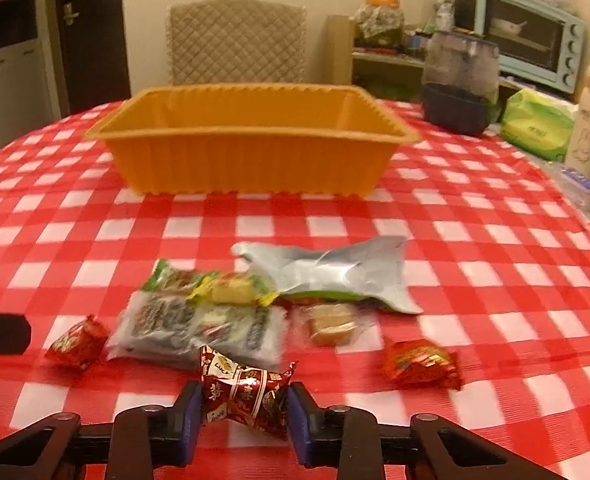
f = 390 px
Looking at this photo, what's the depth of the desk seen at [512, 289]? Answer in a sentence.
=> The photo places the desk seen at [512, 289] at a depth of 26.6cm.
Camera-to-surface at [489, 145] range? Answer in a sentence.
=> The surface at [489, 145] has a depth from the camera of 55.9cm.
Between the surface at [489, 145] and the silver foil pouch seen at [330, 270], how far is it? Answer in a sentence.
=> The distance from the silver foil pouch seen at [330, 270] to the surface at [489, 145] is 46.7cm.
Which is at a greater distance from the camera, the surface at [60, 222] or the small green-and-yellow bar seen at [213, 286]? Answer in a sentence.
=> Comparing the small green-and-yellow bar seen at [213, 286] and the surface at [60, 222], the more distant object is the surface at [60, 222].
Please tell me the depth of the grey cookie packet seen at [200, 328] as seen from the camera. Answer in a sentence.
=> The grey cookie packet seen at [200, 328] is at a depth of 18.5cm.
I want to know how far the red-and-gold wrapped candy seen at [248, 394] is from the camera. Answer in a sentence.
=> The red-and-gold wrapped candy seen at [248, 394] sits 13.1cm from the camera.
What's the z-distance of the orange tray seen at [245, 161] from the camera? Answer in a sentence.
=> Relative to the camera, the orange tray seen at [245, 161] sits at a depth of 32.3cm.
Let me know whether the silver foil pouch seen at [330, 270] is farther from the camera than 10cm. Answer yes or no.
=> yes
